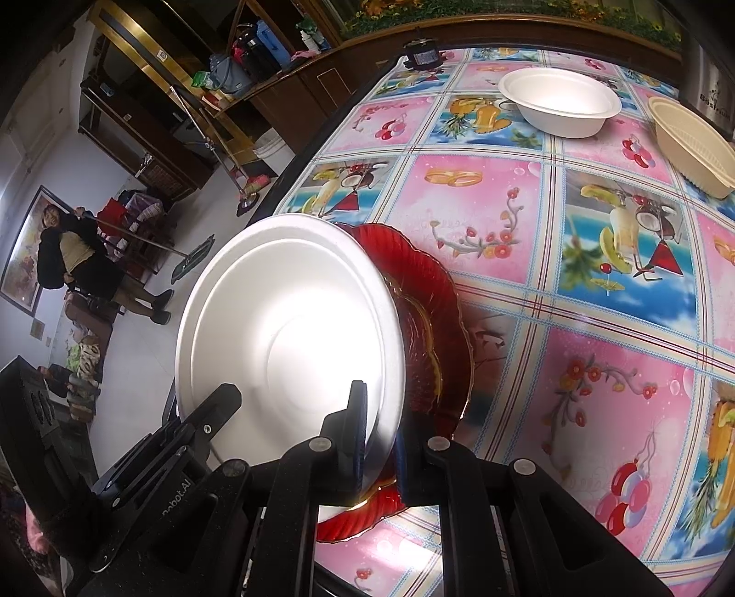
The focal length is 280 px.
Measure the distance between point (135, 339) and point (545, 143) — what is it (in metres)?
3.327

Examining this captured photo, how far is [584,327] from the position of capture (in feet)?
0.460

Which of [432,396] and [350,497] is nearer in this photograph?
[350,497]

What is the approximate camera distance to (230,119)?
4.680ft

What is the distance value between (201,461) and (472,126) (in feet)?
1.204

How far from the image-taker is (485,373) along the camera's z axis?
0.158 meters

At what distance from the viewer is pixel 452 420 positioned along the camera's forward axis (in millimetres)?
127

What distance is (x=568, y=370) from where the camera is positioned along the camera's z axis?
0.447 feet

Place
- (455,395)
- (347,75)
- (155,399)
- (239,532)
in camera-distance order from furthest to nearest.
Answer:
(155,399) → (347,75) → (455,395) → (239,532)

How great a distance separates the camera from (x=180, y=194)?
9.953ft

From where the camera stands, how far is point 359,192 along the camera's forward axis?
0.876ft

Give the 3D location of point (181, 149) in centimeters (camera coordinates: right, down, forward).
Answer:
(-244.0, -210.7, 247.4)

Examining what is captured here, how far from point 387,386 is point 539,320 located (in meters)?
0.118

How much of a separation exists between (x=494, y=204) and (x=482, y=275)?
0.067 metres

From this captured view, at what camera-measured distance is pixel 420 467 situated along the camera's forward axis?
0.246 feet

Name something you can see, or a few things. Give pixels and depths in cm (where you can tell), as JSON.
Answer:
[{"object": "white foam plate", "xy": [285, 322], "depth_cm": 17.6}, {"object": "white bowl", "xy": [561, 101]}, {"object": "red glass plate", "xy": [427, 322]}]

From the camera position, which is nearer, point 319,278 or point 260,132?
point 319,278

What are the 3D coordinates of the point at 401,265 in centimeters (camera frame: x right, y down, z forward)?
(1.5, -2.9, 16.0)
